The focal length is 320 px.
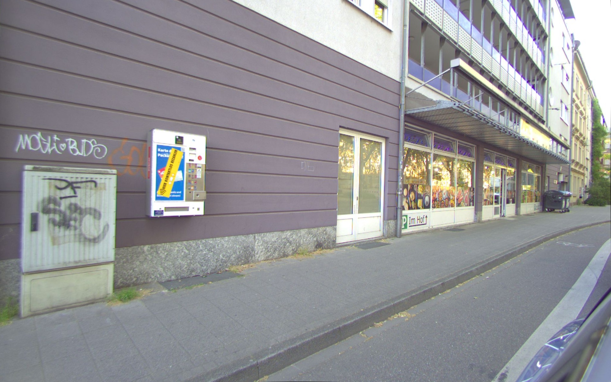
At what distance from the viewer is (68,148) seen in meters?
3.43

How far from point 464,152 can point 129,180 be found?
546 inches

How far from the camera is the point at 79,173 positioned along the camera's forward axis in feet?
10.6

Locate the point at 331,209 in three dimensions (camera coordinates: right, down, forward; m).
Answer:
(0.61, 0.43, 6.44)

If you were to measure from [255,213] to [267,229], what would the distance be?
0.36 meters

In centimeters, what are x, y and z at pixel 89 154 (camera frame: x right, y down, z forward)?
(-240, -36, 357)

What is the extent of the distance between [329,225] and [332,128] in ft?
6.17

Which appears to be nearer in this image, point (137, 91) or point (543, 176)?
point (137, 91)

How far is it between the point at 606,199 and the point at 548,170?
778 inches

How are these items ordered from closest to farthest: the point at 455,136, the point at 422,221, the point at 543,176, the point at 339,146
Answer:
1. the point at 339,146
2. the point at 422,221
3. the point at 455,136
4. the point at 543,176

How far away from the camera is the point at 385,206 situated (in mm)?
7965

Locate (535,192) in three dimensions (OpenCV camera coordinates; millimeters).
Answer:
(14570, 278, 19679)

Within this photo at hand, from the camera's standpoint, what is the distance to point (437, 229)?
9610 mm

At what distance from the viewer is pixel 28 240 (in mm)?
2953

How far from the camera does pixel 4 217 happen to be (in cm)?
309

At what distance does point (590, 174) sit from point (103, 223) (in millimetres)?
53179

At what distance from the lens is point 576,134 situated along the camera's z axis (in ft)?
103

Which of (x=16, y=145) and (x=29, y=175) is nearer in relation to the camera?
(x=29, y=175)

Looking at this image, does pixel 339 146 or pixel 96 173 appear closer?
pixel 96 173

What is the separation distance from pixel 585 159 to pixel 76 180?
49089mm

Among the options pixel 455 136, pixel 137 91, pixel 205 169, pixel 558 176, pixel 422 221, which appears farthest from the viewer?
pixel 558 176

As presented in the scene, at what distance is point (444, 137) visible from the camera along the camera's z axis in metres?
10.9

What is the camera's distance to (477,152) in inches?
495
